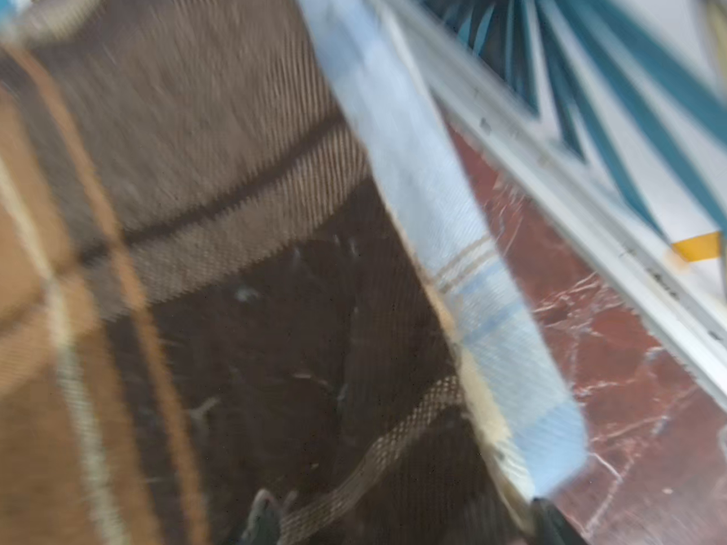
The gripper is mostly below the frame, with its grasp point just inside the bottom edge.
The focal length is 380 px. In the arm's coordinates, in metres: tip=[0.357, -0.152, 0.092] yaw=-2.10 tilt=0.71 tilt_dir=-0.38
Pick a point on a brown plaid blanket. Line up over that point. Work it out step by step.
Brown plaid blanket: pixel (155, 338)
Spot straight below the gripper: (412, 494)
Error right in the image ≈ -0.093 m
Error up in the image ≈ 0.046 m
Image right, in the arm's axes = (cos(yaw), sin(yaw)) = (cos(-2.10), sin(-2.10)) = (-0.505, -0.863)
Image up, in the arm's axes = (-sin(yaw), cos(yaw)) = (0.863, -0.505)
Move = error right × image right + error up × image up = -0.093 × (-0.505, -0.863) + 0.046 × (0.863, -0.505) = (0.087, 0.057) m
New position = tip + move = (0.357, -0.152) + (0.087, 0.057) = (0.444, -0.095) m
Distance to move = √(0.087² + 0.057²) = 0.104 m
Lined up before the move (within 0.02 m)? 0.104 ≥ 0.02, so no
